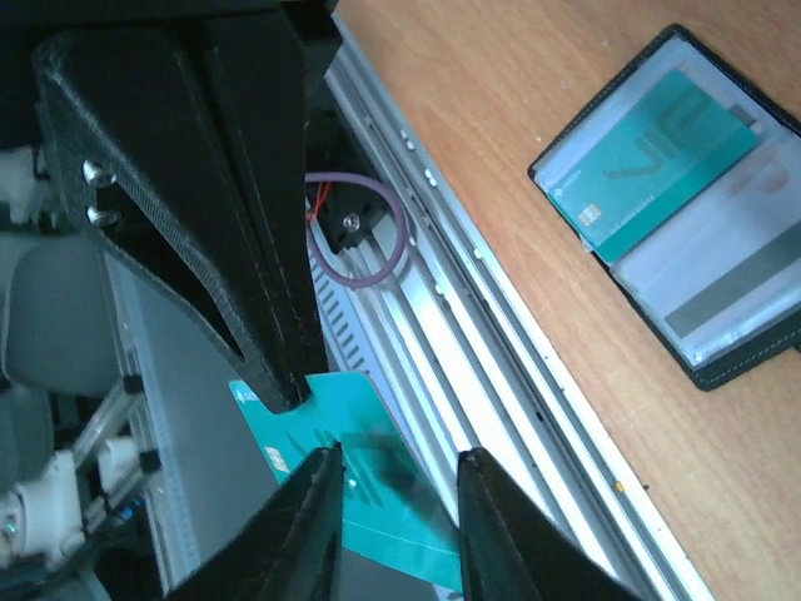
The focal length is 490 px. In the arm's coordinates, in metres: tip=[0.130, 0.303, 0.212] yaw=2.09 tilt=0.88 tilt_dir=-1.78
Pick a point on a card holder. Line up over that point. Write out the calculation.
Card holder: pixel (673, 174)
Where the gripper would land: (400, 471)
Gap right in the picture ≈ 0.009 m
Gap up in the picture ≈ 0.107 m
Picture right, in the arm's axes = (cos(yaw), sin(yaw)) = (cos(2.09), sin(2.09)) = (-0.496, 0.868)
Picture up, in the arm's axes = (-sin(yaw), cos(yaw)) = (-0.868, -0.496)
Move = gap right · picture right + gap up · picture up = 0.009 · (-0.496, 0.868) + 0.107 · (-0.868, -0.496) = (-0.097, -0.045) m
New position = tip + move = (0.130, 0.303) + (-0.097, -0.045) = (0.033, 0.258) m
Distance to move = √((-0.097)² + (-0.045)²) = 0.107 m
Lined up to begin with (within 0.02 m)? 0.107 ≥ 0.02, so no
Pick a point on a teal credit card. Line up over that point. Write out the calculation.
Teal credit card: pixel (677, 140)
Where the gripper would land: (400, 471)
Gap right in the picture ≈ 0.011 m
Gap up in the picture ≈ 0.123 m
Picture right, in the arm's axes = (cos(yaw), sin(yaw)) = (cos(2.09), sin(2.09)) = (-0.496, 0.868)
Picture up, in the arm's axes = (-sin(yaw), cos(yaw)) = (-0.868, -0.496)
Move = gap right · picture right + gap up · picture up = 0.011 · (-0.496, 0.868) + 0.123 · (-0.868, -0.496) = (-0.112, -0.051) m
New position = tip + move = (0.130, 0.303) + (-0.112, -0.051) = (0.018, 0.252) m
Distance to move = √((-0.112)² + (-0.051)²) = 0.123 m
Lined up to begin with (within 0.02 m)? 0.123 ≥ 0.02, so no
